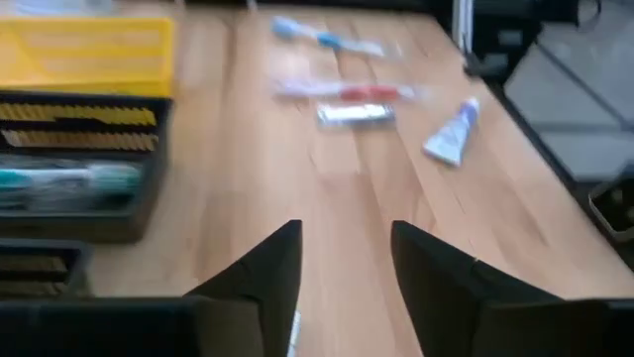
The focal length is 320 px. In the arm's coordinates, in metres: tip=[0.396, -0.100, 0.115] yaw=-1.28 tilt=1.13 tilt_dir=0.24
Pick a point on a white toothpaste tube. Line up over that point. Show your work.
White toothpaste tube: pixel (443, 147)
Where the gripper would land: (316, 348)
Gap right in the picture ~ 0.123 m
Gap up in the picture ~ 0.184 m
Picture right, in the arm's axes = (cos(yaw), sin(yaw)) = (cos(-1.28), sin(-1.28)) = (0.287, -0.958)
Picture up, in the arm's axes = (-sin(yaw), cos(yaw)) = (0.958, 0.287)
Move = gap right * picture right + gap up * picture up = 0.123 * (0.287, -0.958) + 0.184 * (0.958, 0.287) = (0.212, -0.065) m
Goal = tip + move = (0.396, -0.100) + (0.212, -0.065) = (0.608, -0.165) m
Distance to move = sqrt(0.212**2 + (-0.065)**2) = 0.222 m
Lined up already (within 0.02 m)? 0.222 >= 0.02, so no
